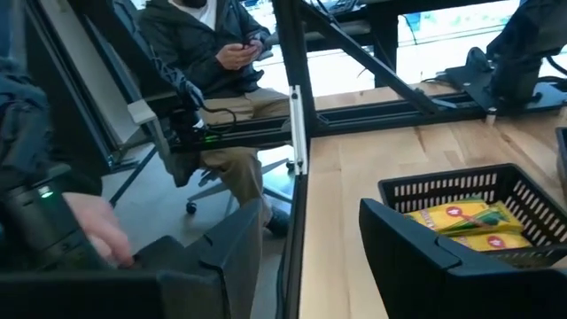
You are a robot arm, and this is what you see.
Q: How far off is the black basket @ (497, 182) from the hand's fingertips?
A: ~317 mm.
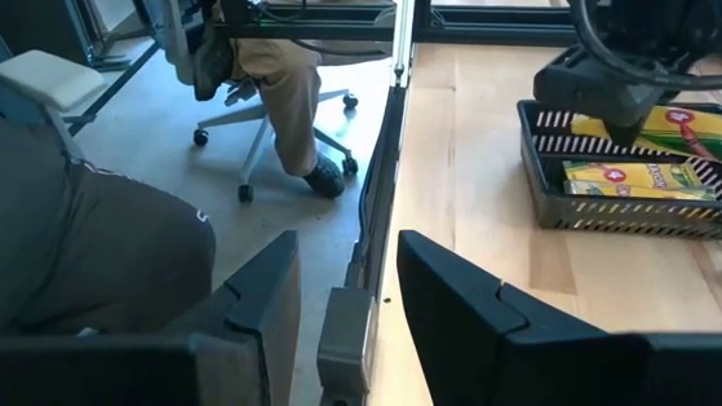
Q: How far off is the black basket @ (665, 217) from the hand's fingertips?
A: ~295 mm.
